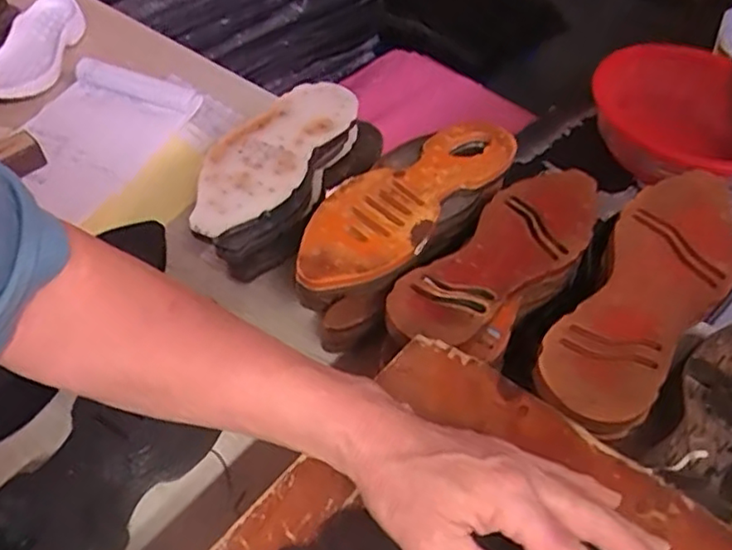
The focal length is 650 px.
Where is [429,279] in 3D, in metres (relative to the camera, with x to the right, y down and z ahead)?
(0.055, 0.004, 0.561)

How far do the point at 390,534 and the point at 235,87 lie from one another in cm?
82.8

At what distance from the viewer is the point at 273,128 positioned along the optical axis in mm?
736

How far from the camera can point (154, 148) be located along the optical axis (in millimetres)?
862

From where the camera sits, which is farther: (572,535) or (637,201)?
(637,201)

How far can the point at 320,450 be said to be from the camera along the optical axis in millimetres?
346

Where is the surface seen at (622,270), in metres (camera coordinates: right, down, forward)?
(0.224, -0.004, 0.567)

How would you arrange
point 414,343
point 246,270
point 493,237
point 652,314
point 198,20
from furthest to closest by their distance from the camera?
point 198,20 > point 246,270 > point 493,237 > point 652,314 > point 414,343

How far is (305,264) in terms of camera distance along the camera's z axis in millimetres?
560

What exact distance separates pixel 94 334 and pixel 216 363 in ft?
0.226

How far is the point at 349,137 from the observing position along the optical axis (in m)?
0.819

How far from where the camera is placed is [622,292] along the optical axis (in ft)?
1.801

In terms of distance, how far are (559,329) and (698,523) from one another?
18.4cm

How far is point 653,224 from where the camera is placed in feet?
2.004

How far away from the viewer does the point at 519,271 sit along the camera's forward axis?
0.570m

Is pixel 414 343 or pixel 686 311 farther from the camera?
pixel 686 311

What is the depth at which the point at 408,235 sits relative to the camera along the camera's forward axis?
60.5cm

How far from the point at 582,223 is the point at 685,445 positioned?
22.0cm

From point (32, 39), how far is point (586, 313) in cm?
91.6

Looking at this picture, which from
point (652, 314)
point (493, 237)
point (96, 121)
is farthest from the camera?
point (96, 121)

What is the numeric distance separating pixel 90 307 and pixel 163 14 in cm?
133.1

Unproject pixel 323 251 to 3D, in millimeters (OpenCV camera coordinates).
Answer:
(-38, -21, 588)

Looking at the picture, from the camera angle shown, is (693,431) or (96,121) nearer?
(693,431)
